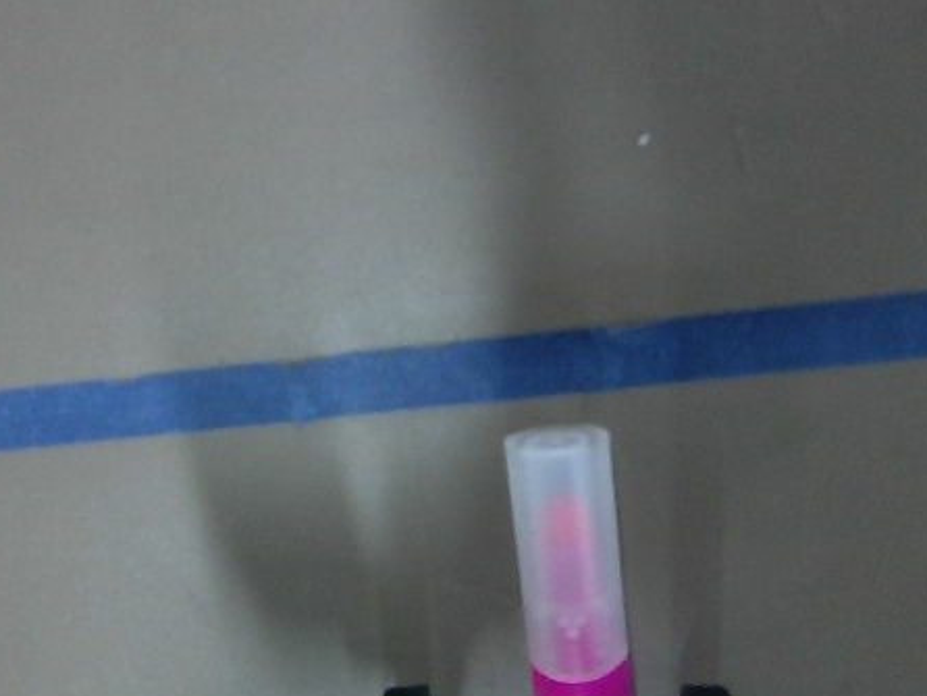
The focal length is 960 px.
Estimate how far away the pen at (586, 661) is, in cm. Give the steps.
True size ≈ 1.5 cm
Opposite edges: (534, 666), (629, 657)
Size in pixels = √((629 − 534)² + (666 − 657)²) = 95 px
Depth = focal length × true size ÷ size in pixels = 960 × 1.5 ÷ 95 = 15.2 cm
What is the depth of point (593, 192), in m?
0.14
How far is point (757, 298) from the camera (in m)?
0.14
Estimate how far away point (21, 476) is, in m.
0.16
